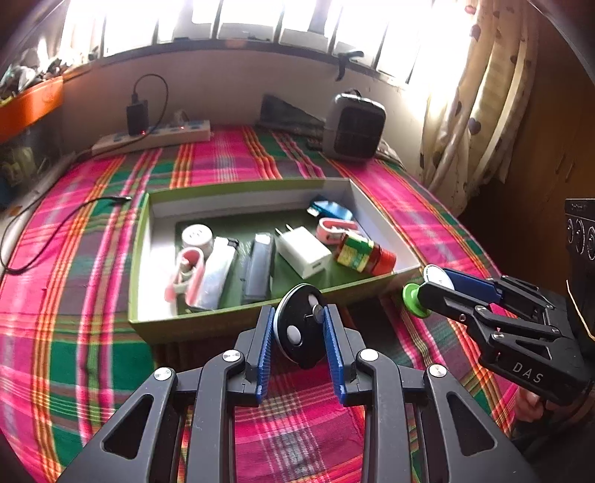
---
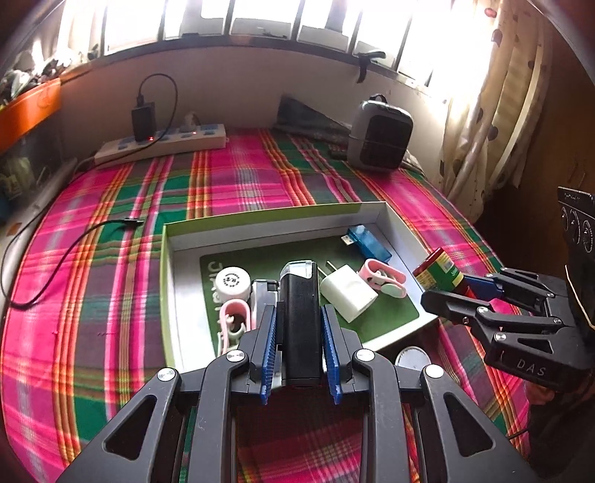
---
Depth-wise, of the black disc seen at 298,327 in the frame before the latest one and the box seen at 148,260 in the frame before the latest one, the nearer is the black disc.
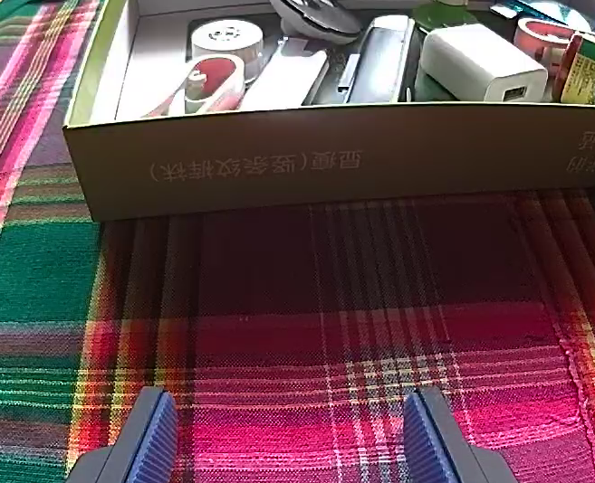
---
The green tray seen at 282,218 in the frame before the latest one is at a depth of 219 mm.
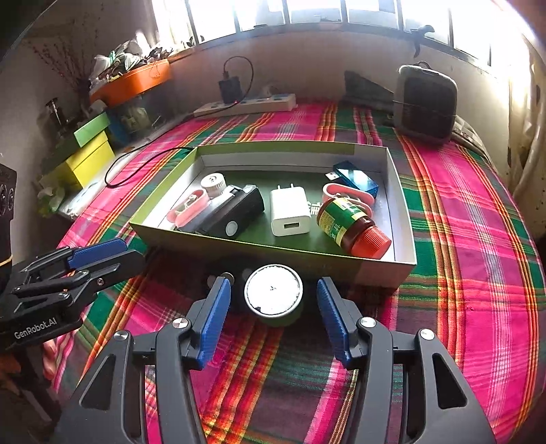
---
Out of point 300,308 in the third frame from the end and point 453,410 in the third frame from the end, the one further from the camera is point 300,308 in the third frame from the end.
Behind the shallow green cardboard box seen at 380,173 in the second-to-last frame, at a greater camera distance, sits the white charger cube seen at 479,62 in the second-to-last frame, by 29 mm.
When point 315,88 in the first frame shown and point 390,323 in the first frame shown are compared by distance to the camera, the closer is point 390,323 in the first frame shown.
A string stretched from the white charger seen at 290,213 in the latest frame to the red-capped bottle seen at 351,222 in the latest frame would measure 50 mm.
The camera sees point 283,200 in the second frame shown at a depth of 283 mm.
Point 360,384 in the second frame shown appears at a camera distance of 67 mm.
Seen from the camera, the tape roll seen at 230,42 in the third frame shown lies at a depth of 198 mm.
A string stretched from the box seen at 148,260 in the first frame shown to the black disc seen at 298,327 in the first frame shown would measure 154 mm.
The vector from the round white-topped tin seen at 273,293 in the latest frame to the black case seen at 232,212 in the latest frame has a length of 82 mm.
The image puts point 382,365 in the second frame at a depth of 71 mm.
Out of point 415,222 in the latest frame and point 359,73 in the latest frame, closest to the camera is point 415,222 in the latest frame.
